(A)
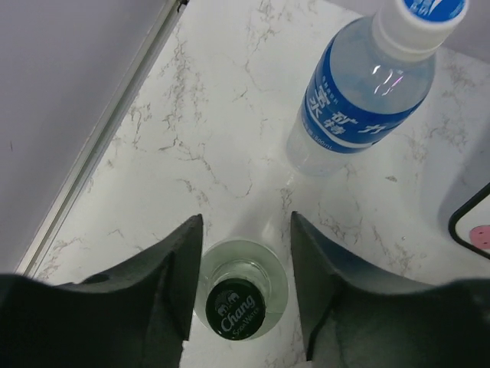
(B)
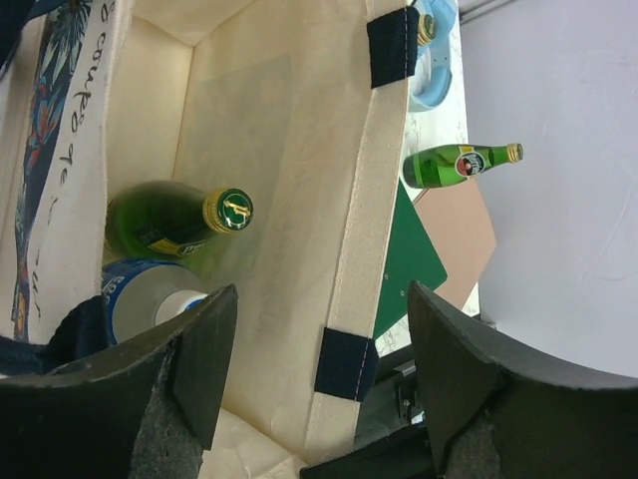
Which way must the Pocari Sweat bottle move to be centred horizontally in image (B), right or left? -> right
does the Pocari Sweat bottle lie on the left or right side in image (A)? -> right
